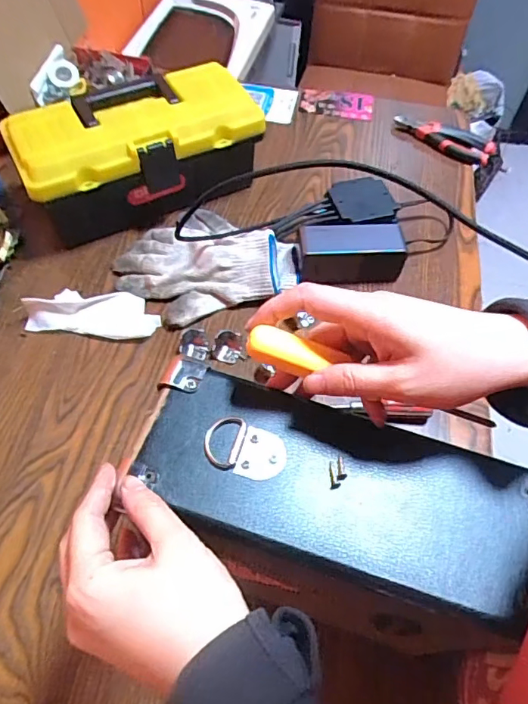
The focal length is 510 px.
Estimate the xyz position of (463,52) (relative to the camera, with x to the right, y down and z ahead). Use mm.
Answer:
(588, -882, 1509)

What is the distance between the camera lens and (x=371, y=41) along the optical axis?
133.1 cm

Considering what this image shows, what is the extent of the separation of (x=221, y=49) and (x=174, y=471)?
1229 millimetres

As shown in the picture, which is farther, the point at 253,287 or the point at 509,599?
the point at 253,287

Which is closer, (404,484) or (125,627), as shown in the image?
(125,627)

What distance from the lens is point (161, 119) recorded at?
0.600 meters

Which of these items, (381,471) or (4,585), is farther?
(4,585)

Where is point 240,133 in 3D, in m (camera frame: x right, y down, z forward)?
(-0.029, -0.263, 0.617)

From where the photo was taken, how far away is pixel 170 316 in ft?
1.906

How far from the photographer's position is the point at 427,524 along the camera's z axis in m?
0.279

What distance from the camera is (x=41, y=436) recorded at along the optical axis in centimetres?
50.9

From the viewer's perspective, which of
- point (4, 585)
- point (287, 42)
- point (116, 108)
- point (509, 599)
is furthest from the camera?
point (287, 42)

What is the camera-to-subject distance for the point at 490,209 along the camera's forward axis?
5.650ft

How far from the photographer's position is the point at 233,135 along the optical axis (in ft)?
2.019

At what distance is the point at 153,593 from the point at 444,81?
1638 mm

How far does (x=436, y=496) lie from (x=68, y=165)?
0.498m

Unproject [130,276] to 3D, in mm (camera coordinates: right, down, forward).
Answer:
(-158, -89, 605)

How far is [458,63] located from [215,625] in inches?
69.15

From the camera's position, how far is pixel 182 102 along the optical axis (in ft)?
2.021

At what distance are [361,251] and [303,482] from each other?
378 mm

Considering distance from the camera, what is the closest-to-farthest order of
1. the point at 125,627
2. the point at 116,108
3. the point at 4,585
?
the point at 125,627, the point at 4,585, the point at 116,108

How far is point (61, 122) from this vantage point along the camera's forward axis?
1.907ft

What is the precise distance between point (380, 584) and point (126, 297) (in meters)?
0.437
